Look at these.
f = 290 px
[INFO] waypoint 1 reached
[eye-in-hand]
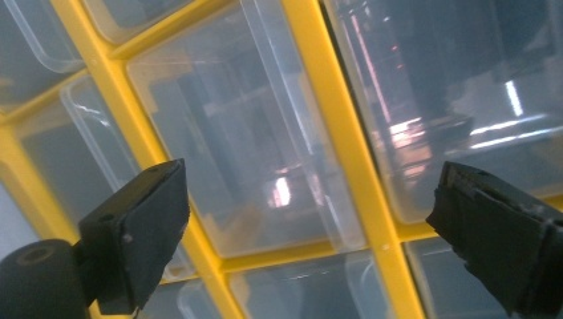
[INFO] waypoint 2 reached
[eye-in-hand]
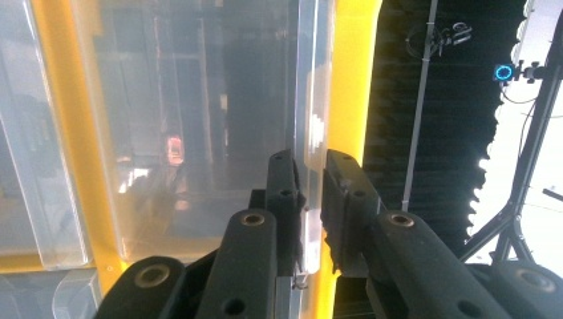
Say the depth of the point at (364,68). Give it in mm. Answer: 86 mm.
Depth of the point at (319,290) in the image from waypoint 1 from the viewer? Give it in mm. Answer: 150 mm.
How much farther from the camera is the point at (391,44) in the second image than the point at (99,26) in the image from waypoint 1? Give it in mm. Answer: 1768 mm.
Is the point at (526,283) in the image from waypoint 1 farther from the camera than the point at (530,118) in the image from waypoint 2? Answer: No.
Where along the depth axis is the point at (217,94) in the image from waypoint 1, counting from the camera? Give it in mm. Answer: 128 mm.
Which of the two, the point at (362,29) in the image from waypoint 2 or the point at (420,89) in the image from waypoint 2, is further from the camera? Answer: The point at (420,89) in the image from waypoint 2.
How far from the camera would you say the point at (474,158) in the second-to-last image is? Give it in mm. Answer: 120 mm.
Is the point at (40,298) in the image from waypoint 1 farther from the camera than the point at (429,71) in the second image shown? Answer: No.
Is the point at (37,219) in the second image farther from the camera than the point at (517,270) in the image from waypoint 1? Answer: Yes.
